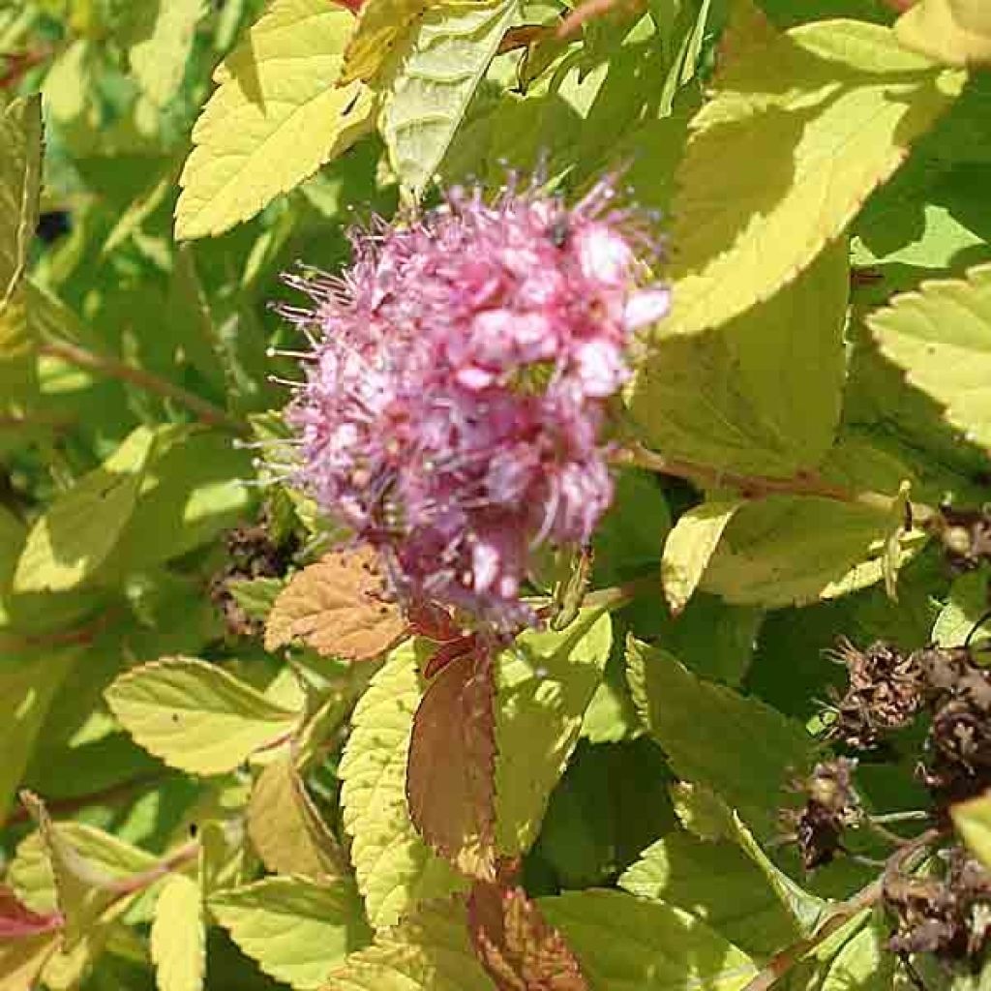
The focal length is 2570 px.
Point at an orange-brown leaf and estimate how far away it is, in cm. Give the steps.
Location: (456, 767)
Opposite edges: (456, 660), (458, 868)
Apparent span = sqrt((458 - 456)**2 + (868 - 660)**2) = 208 px
Physical span ~ 2.2 cm
Depth = focal length * physical span / apparent span = 2570 * 2.2 / 208 = 27.2 cm
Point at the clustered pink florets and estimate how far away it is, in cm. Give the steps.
Location: (471, 388)
Opposite edges: (405, 599), (535, 195)
Apparent span = sqrt((535 - 405)**2 + (599 - 195)**2) = 424 px
Physical span ~ 4.0 cm
Depth = focal length * physical span / apparent span = 2570 * 4.0 / 424 = 24.2 cm
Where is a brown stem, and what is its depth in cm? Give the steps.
Location: (762, 483)
Opposite edges: (614, 456), (935, 512)
Apparent span = sqrt((935 - 614)**2 + (512 - 456)**2) = 326 px
Physical span ~ 3.5 cm
Depth = focal length * physical span / apparent span = 2570 * 3.5 / 326 = 27.6 cm
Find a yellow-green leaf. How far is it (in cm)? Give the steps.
Location: (791, 157)
Opposite edges: (657, 332), (889, 32)
Apparent span = sqrt((889 - 657)**2 + (332 - 32)**2) = 379 px
Physical span ~ 3.8 cm
Depth = focal length * physical span / apparent span = 2570 * 3.8 / 379 = 25.8 cm
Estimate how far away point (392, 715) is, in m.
0.301
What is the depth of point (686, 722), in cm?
29.3
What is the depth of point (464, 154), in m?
0.313
